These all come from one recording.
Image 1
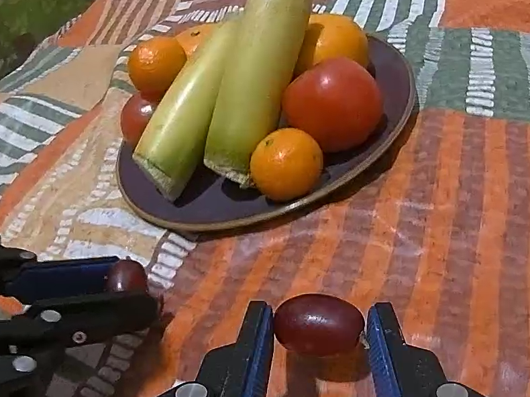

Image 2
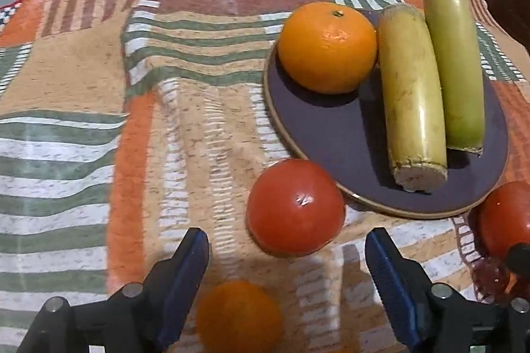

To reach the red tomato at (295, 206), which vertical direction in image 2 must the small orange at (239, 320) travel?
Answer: up
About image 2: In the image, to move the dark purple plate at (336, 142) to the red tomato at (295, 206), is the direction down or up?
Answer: down
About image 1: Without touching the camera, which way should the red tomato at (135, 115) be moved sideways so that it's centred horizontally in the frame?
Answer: right
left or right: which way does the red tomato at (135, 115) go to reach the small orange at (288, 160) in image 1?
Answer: right
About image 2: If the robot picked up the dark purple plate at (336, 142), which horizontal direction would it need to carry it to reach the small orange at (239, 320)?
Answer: left
